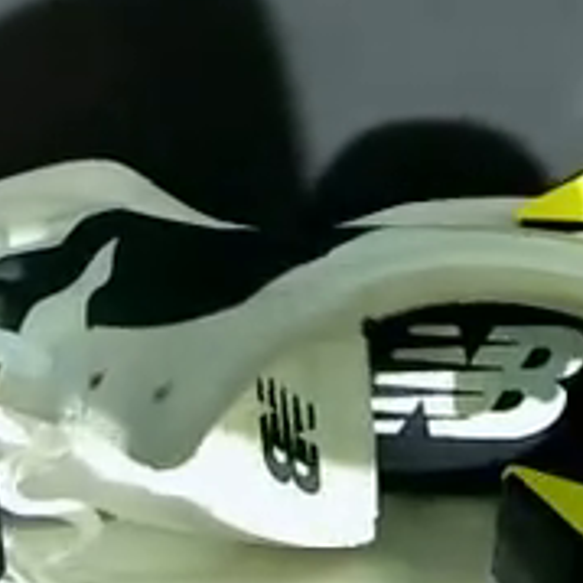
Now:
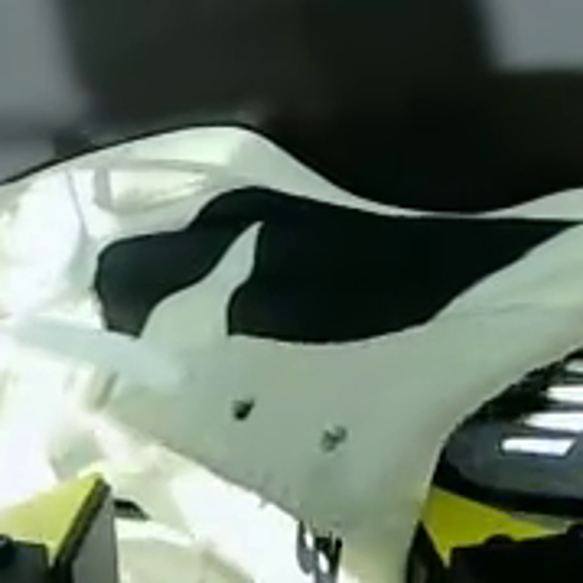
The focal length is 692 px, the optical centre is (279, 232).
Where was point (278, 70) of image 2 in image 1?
[141, 115]
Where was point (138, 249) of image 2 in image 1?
[19, 263]
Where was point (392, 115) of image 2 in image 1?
[239, 152]
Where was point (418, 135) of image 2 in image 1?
[263, 168]
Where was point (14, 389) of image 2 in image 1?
out of view
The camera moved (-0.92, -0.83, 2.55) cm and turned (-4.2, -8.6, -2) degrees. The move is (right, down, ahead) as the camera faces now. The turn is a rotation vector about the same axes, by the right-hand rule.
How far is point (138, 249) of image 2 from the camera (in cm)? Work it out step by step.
Same point in image 1: (19, 263)
Lens distortion: too large to triangulate
Depth by eye: about 13.8 cm
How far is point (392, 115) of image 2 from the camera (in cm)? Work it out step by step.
Same point in image 1: (239, 152)
Lens distortion: small
Corrected for the turn = (239, 152) rotated by (4.2, 8.6, 2) degrees = (347, 100)
Shift in x = 347 - 392 = -45 px
Pixels from centre = 347 - 279 = 68 px
Depth = (focal length * move right - pixels from centre * move ahead) / shift = (692 * (-0.92) - 68 * 2.55) / (-45) = (-636.64 - 173.4) / (-45) = -810.04 / (-45) = 18.0 cm
